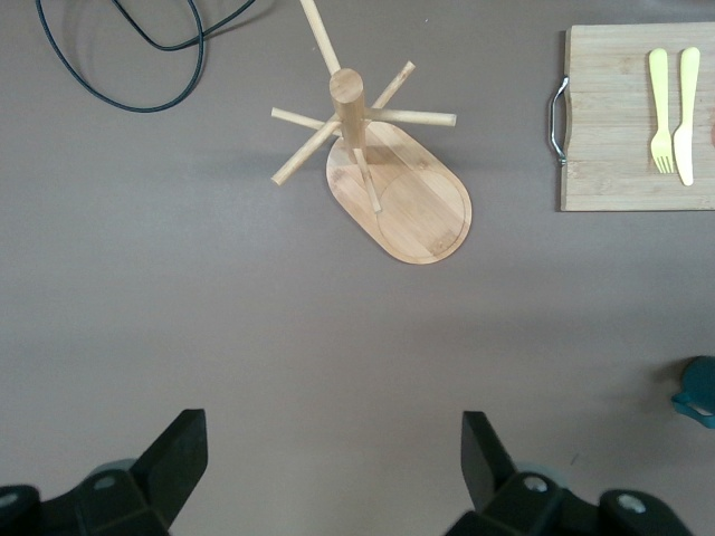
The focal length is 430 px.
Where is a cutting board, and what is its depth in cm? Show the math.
Pixel: (609, 173)
Endpoints: (637, 25), (637, 210)
Apparent span = 210 - 25 = 185 px
True span ≈ 23.8 cm
Depth = focal length * true span / apparent span = 430 * 23.8 / 185 = 55.3 cm
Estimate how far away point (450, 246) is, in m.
0.593
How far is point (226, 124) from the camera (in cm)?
59.3
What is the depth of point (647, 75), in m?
0.561
